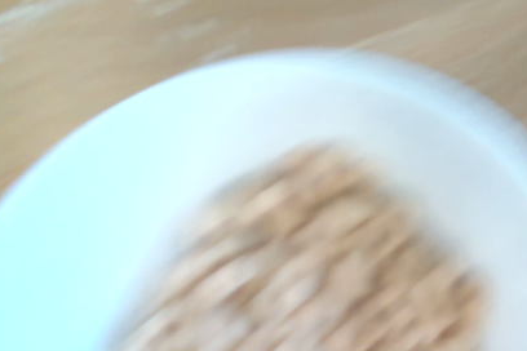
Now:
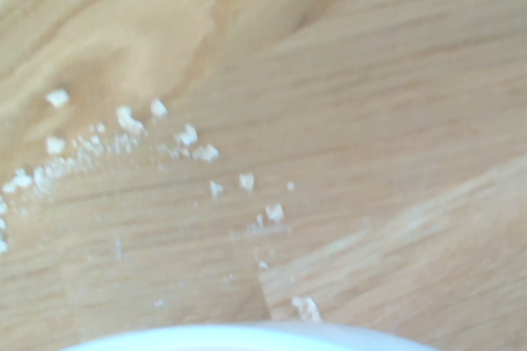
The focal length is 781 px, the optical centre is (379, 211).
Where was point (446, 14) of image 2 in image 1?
out of view
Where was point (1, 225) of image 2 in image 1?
out of view
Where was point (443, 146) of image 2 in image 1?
[309, 30]
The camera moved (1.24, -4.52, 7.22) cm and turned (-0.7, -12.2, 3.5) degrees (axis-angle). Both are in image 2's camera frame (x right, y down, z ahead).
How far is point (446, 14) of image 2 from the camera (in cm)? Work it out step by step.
Match in image 1: out of view, so can't triangulate
Depth by eye ≈ 17.4 cm
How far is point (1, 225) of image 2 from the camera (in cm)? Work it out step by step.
Match in image 1: out of view, so can't triangulate
Depth by eye ≈ 20.3 cm
